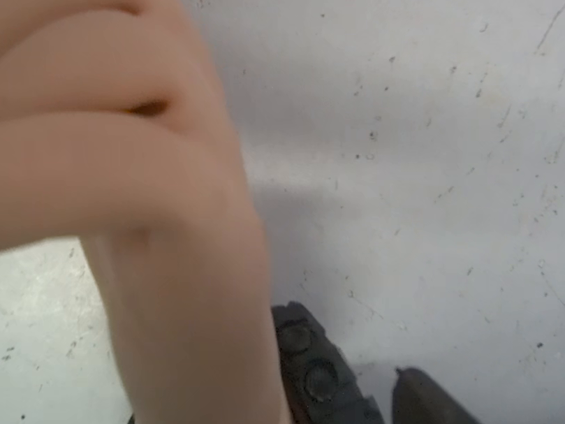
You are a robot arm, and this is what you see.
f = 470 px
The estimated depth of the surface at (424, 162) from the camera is 0.182 m.
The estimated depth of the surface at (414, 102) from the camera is 0.172 m.
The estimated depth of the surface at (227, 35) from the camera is 0.137 m.
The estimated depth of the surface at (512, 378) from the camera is 0.238 m.
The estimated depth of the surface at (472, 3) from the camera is 0.167 m.
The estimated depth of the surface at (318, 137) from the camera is 0.161 m.
